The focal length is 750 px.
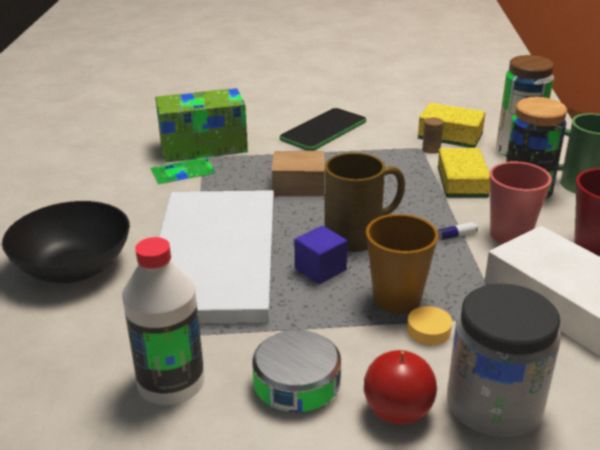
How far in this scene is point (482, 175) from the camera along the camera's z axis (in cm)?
101.6

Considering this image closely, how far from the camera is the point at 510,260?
0.83 m

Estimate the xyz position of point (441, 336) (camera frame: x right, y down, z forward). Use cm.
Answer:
(14.4, 11.4, 77.1)

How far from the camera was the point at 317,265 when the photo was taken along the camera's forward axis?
85.2cm

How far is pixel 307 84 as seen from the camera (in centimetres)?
138.3

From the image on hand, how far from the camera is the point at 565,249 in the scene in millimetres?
842

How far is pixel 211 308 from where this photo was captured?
2.618 ft

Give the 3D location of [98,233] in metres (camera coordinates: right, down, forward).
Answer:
(-0.250, 0.011, 0.934)

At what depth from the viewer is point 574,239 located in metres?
0.93

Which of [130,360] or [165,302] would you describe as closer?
[165,302]

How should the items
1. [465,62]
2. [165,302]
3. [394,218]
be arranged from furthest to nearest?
1. [465,62]
2. [394,218]
3. [165,302]

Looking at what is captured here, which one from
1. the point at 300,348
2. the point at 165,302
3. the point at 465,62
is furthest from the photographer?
the point at 465,62

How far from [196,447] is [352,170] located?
1.348 ft

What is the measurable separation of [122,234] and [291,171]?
245 millimetres

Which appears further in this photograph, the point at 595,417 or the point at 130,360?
the point at 130,360

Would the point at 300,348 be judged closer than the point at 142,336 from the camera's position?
No

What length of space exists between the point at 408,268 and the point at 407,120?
522 mm

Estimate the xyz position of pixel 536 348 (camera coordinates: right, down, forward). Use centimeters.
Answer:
(19.4, 10.1, 61.7)

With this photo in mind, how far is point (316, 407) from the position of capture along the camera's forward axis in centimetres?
69.7

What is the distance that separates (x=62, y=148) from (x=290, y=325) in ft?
1.84

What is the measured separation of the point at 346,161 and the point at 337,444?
0.38m

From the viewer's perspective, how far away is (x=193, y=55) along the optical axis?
1.52 meters

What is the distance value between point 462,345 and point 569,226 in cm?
39.5
